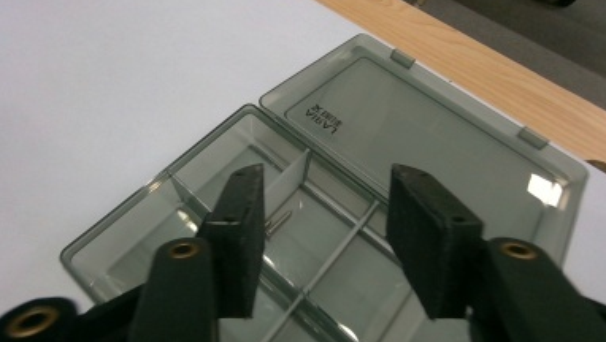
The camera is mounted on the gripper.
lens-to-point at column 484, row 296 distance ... 67 mm.
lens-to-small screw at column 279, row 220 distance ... 218 mm.
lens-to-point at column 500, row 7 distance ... 1465 mm.
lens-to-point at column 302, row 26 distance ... 314 mm.
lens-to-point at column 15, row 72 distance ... 258 mm.
